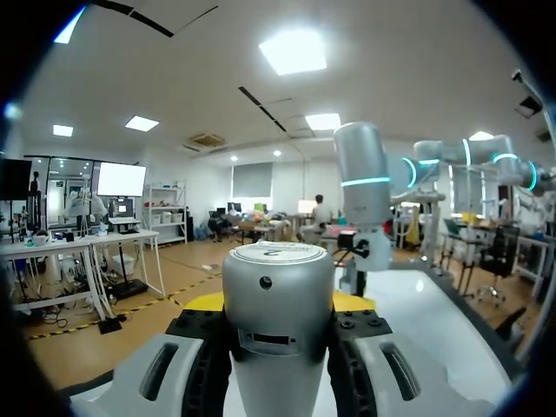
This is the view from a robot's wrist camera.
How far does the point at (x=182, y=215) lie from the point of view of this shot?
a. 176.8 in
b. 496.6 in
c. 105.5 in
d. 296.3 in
a. 176.8 in
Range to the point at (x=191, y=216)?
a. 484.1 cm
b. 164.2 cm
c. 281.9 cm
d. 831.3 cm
a. 484.1 cm
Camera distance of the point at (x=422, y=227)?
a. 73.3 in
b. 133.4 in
b. 133.4 in
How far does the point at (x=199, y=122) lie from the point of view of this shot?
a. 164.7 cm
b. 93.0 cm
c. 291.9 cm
c. 291.9 cm
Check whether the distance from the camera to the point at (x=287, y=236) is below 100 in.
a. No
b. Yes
a. No
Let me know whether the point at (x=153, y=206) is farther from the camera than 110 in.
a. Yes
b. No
a. Yes
